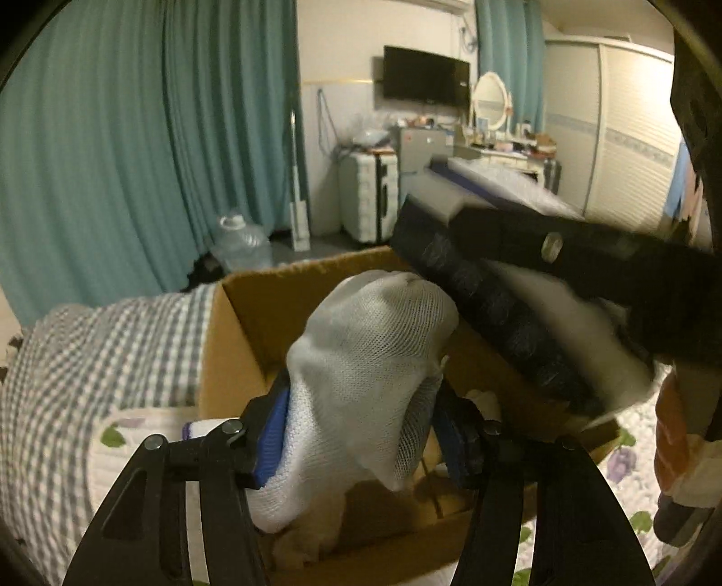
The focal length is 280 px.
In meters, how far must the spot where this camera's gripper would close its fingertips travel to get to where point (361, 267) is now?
0.09

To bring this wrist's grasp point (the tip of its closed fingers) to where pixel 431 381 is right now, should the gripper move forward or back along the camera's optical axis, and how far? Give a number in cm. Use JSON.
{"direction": "back", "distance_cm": 3.1}

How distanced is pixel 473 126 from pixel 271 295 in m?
2.18

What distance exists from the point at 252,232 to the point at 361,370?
4.414 ft

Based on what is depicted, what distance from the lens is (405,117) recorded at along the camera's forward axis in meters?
1.62

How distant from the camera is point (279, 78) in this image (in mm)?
1321

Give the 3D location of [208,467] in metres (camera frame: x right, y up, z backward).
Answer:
(-0.040, -0.044, -0.057)

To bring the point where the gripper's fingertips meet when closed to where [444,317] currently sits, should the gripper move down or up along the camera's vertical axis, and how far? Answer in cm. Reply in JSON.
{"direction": "up", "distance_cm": 2.9}

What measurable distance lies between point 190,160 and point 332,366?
1955mm

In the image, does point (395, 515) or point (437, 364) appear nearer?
point (437, 364)

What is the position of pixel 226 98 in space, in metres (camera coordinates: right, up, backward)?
(-0.849, 1.312, -1.279)

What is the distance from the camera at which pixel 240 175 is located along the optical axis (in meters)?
1.63

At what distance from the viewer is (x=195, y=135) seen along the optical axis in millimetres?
1332

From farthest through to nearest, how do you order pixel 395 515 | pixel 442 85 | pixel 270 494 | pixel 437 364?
1. pixel 442 85
2. pixel 395 515
3. pixel 437 364
4. pixel 270 494

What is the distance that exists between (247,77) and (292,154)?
25.91 inches

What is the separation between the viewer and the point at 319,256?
175.5 cm

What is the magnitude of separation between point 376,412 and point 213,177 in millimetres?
1976

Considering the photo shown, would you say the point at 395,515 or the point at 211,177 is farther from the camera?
the point at 211,177

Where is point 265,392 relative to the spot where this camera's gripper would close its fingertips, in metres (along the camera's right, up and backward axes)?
(-0.080, -0.043, -0.092)

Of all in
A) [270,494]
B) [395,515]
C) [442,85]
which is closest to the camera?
[270,494]

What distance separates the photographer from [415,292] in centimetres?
10.4

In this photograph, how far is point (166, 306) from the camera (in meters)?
0.32

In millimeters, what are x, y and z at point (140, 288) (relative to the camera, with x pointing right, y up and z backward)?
(-958, 63, -946)

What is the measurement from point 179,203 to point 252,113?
2.493 ft

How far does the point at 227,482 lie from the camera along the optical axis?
53 mm

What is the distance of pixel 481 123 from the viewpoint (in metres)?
1.65

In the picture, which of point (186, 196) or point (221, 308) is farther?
point (186, 196)
